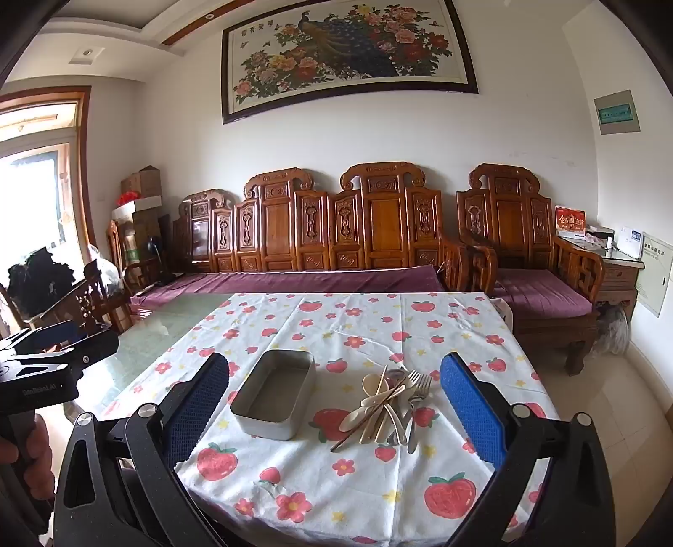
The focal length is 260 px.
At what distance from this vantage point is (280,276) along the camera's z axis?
1.577 m

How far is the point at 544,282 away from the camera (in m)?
1.065

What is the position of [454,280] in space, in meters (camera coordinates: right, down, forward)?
(0.531, -0.016, 1.074)

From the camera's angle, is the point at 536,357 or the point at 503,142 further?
the point at 503,142

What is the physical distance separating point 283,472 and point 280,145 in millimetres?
1792

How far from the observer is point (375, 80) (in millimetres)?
1261

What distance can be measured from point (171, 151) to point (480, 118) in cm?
244.6

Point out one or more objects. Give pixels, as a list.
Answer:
- framed peacock painting [349, 46]

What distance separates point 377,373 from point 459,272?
0.621 m

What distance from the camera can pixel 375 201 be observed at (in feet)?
4.953

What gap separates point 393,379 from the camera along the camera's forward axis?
521 millimetres

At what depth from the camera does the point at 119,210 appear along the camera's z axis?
5.185ft

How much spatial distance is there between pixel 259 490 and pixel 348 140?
1.720 m

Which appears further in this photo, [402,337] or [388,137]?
[388,137]

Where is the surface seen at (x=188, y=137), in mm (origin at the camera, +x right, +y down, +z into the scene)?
(-1235, -1236, 1672)

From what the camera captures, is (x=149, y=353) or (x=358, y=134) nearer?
(x=149, y=353)

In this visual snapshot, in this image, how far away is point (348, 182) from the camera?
60.27 inches

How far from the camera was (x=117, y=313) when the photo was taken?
1.532 m
